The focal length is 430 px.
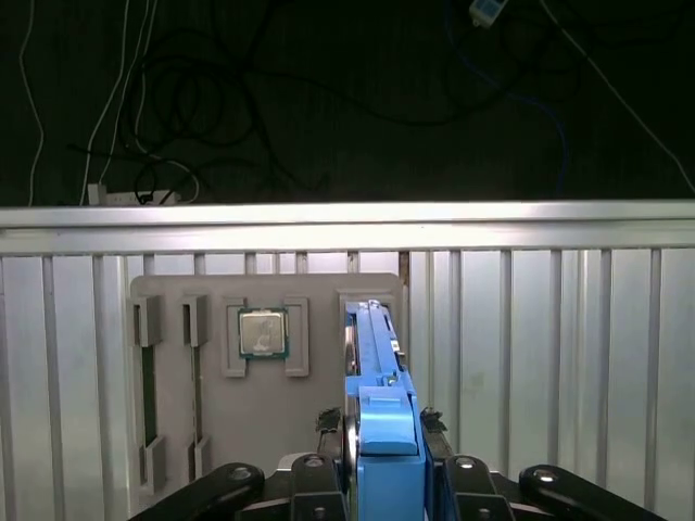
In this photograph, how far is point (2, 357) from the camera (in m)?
0.334

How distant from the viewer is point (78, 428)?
1.110ft

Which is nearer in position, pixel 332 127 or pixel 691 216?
pixel 691 216

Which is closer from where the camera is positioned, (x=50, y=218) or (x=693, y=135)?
(x=50, y=218)

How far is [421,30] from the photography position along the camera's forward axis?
1.124 metres

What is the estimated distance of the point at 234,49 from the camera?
1124 mm

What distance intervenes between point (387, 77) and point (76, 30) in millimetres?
839

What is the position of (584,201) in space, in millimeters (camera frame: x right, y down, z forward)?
(186, -50, 333)

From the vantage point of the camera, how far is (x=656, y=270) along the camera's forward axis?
0.337 meters

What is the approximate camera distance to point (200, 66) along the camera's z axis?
1130 mm

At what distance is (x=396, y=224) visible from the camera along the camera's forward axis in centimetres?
33.3

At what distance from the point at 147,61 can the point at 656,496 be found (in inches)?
52.42

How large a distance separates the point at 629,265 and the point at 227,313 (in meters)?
0.314

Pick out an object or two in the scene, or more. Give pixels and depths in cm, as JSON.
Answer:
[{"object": "grey holder", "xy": [217, 435], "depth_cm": 33.4}]

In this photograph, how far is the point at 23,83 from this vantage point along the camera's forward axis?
115.3 centimetres

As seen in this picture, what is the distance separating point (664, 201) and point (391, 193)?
846mm

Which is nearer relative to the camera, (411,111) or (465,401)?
(465,401)

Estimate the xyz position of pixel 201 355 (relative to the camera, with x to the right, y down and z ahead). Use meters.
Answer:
(-0.112, 0.069, 0.330)
